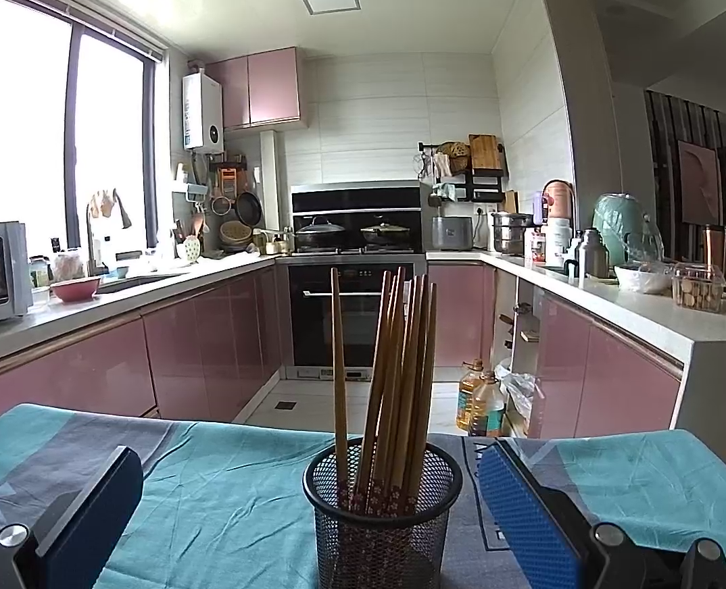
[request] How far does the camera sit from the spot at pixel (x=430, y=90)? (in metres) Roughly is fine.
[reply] 2.8 m
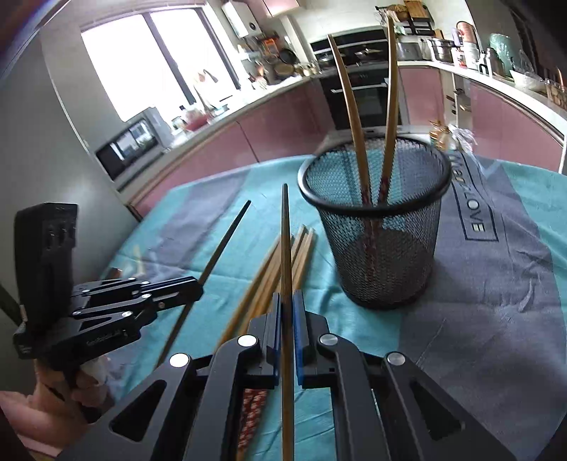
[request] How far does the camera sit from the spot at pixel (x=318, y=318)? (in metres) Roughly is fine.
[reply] 0.1 m
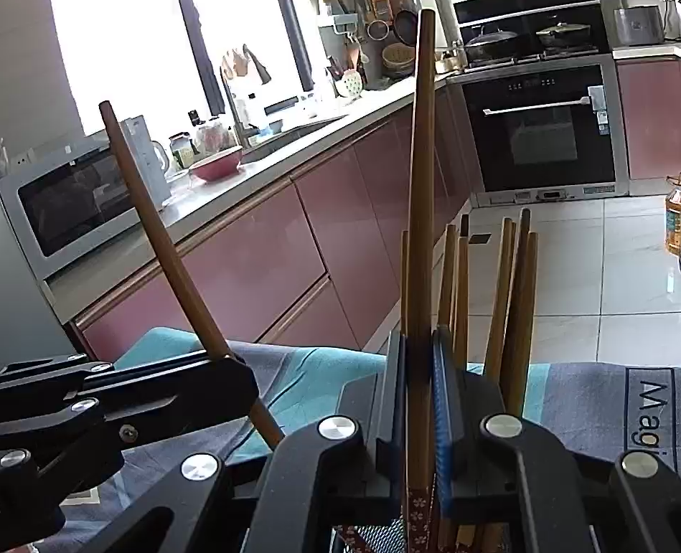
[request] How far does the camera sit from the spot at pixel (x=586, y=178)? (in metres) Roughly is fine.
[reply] 2.0 m
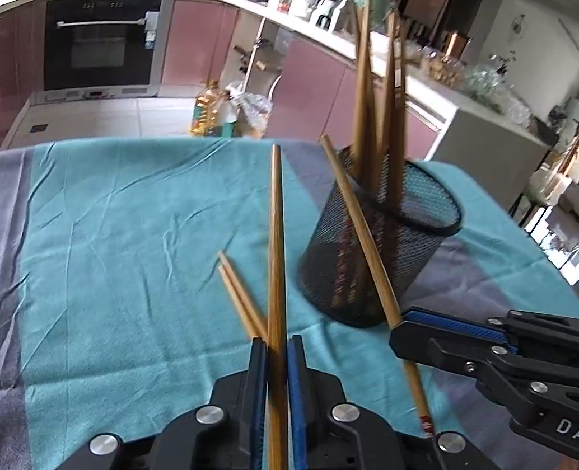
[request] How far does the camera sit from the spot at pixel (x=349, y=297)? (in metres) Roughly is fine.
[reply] 0.2 m
